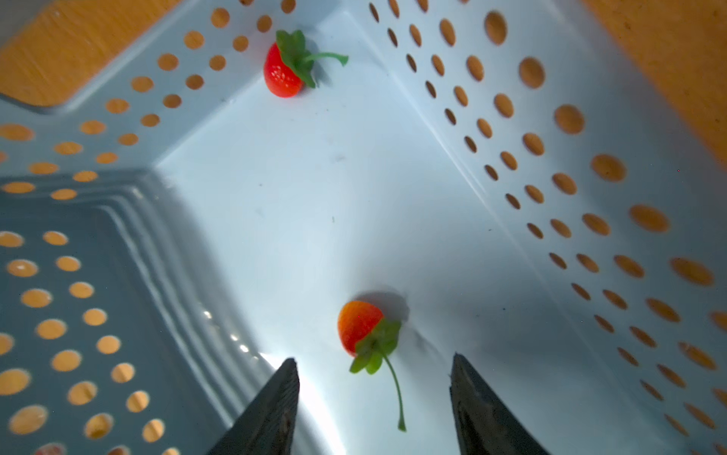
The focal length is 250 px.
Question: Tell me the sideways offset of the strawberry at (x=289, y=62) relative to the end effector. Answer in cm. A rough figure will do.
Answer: 4 cm to the left

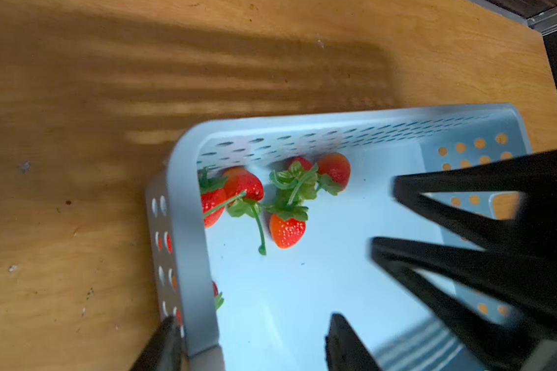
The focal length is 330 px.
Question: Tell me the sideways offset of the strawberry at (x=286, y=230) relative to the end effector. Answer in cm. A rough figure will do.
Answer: 3 cm to the right

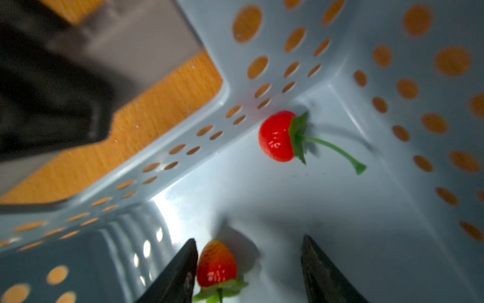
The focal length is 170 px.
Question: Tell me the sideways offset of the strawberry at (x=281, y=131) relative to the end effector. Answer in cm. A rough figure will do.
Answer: 2 cm to the right

